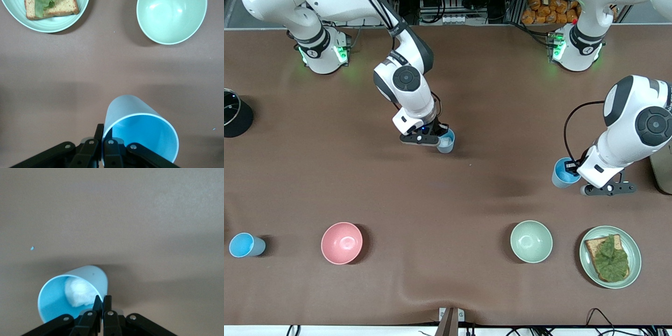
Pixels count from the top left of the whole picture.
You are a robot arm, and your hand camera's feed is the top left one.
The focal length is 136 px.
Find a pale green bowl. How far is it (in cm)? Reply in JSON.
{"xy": [171, 21], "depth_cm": 30.5}
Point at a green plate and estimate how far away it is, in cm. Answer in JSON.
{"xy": [66, 23], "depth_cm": 31.0}
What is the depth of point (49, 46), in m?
0.332
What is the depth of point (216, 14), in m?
0.310
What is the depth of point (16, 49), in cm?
33.4
